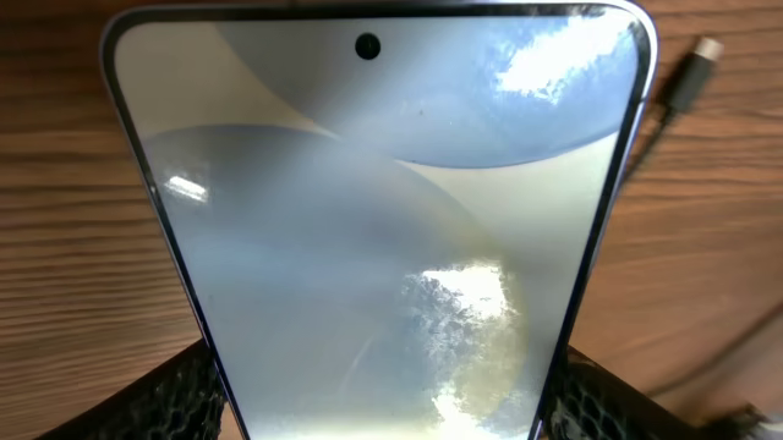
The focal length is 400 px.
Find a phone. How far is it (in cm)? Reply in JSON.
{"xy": [382, 144], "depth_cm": 5.8}
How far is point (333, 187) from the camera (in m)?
0.061
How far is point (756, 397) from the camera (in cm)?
45.0
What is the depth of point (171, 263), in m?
0.136
